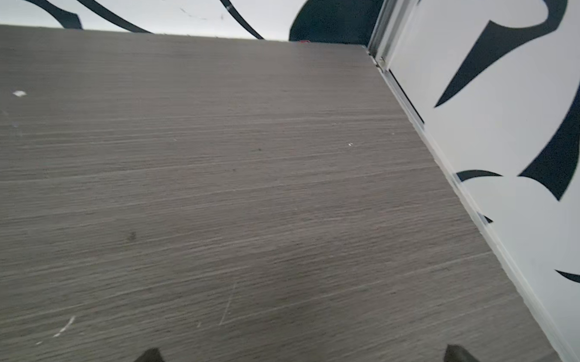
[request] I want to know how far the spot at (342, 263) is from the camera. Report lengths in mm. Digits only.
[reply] 225
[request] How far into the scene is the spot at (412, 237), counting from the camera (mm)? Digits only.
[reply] 252
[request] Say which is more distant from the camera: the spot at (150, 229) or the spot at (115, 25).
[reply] spot at (115, 25)
